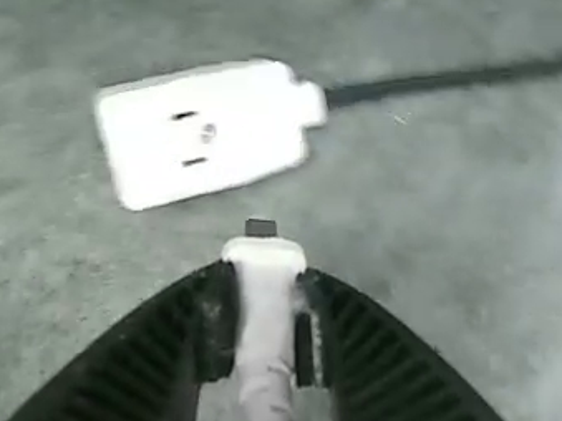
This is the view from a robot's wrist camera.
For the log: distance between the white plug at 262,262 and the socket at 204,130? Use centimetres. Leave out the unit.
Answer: 6.0
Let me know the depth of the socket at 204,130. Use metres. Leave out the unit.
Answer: 0.183
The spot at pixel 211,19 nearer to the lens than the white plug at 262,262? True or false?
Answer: False.
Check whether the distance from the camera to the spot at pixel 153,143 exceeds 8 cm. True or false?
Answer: True.
